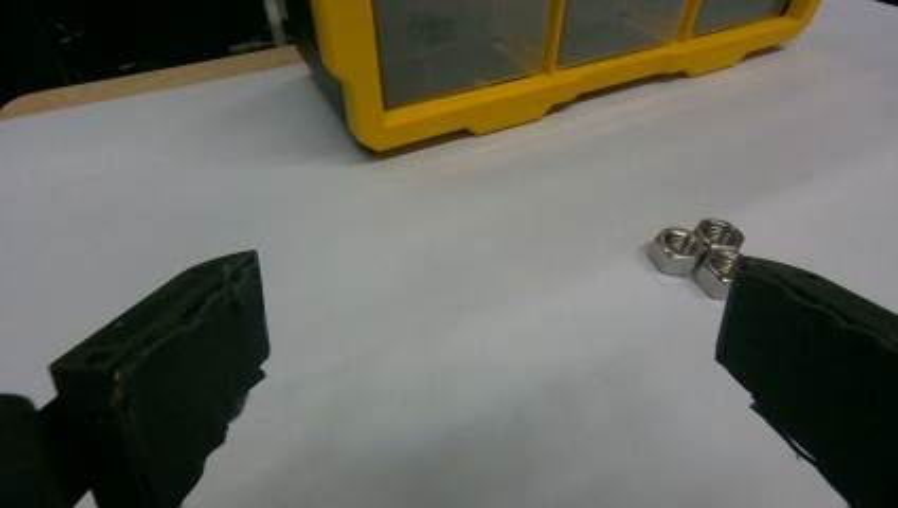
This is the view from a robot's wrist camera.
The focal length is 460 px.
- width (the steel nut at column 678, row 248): 21 millimetres
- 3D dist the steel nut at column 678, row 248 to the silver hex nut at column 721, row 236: 22 millimetres
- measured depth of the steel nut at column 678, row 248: 212 millimetres
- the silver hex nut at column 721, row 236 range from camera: 214 millimetres
